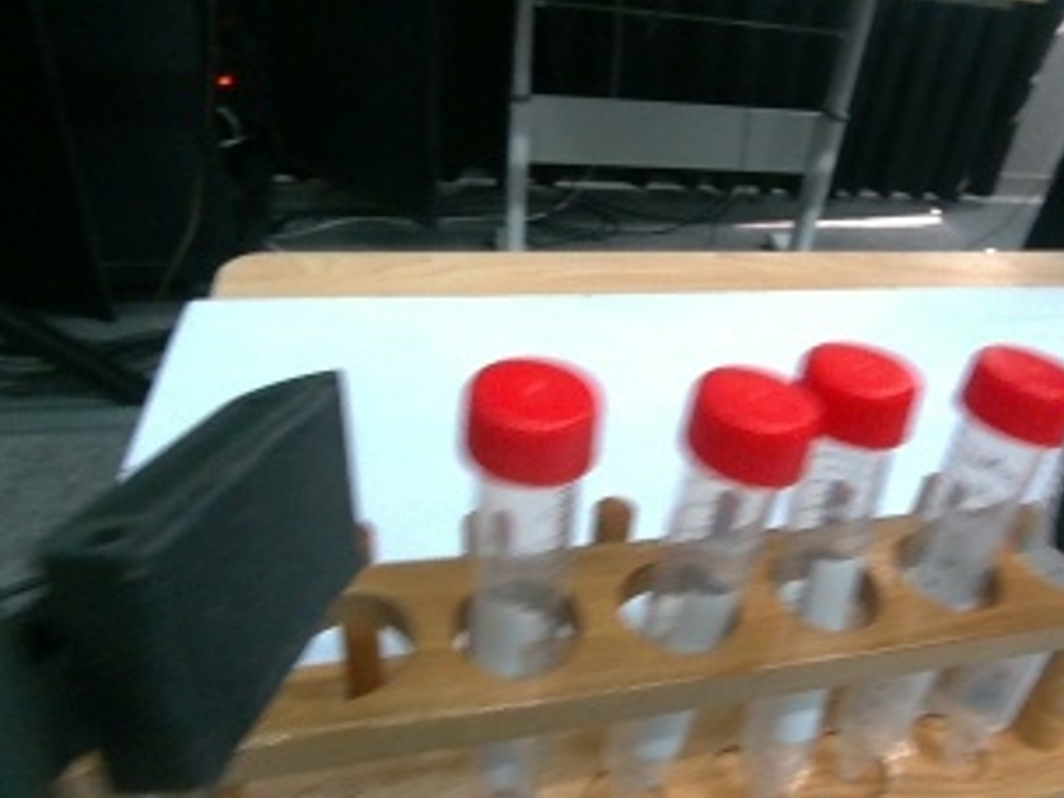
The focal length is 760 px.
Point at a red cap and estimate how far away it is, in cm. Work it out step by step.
Position in the image: (754, 418)
Edge pixels: (694, 408), (807, 445)
Size in pixels = sqrt((807 - 694)^2 + (445 - 408)^2) = 119 px
Actual size ≈ 1.8 cm
Depth = focal length * actual size / size in pixels = 760 * 1.8 / 119 = 11.5 cm
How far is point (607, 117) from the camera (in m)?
1.71
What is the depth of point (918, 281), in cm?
55.2
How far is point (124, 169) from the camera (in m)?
1.18
